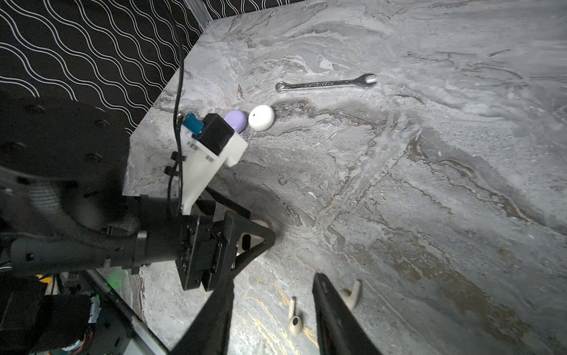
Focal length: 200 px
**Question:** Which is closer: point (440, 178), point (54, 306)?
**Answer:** point (440, 178)

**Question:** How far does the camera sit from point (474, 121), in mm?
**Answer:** 241 mm

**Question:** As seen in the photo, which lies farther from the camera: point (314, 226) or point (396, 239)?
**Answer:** point (314, 226)

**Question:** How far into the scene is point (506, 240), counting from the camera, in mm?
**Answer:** 186 mm

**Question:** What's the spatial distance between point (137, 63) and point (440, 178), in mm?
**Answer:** 741 mm

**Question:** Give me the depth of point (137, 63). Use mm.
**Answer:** 570 mm

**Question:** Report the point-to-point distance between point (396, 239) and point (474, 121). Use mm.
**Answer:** 170 mm

